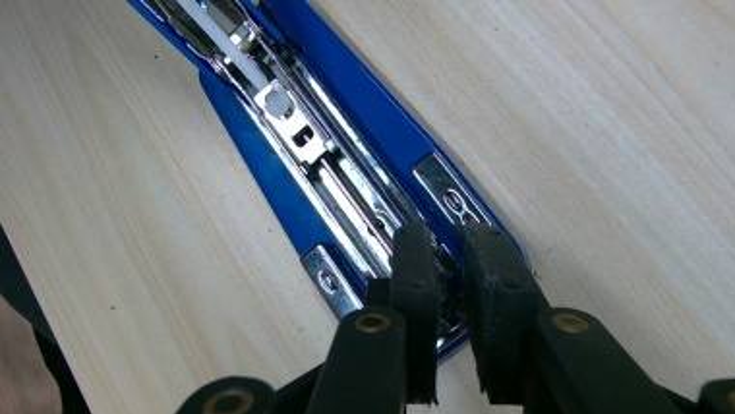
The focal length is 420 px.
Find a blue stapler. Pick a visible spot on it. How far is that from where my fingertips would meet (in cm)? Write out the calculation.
Where the fingertips would meet: at (442, 256), depth ≈ 11.2 cm
Blue stapler: at (356, 177), depth ≈ 13.7 cm
Ahead = object depth - fingertip depth = 13.7 - 11.2 = 2.5 cm
Right of the fingertips ≈ -2.6 cm
Down from the fingertips ≈ -2.4 cm
Total distance = √(ahead² + right² + down²) = √(2.5² + (-2.6)² + (-2.4)²) = 4.3 cm
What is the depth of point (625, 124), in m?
0.130
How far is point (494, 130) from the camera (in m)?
0.137
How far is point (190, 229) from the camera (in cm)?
15.6
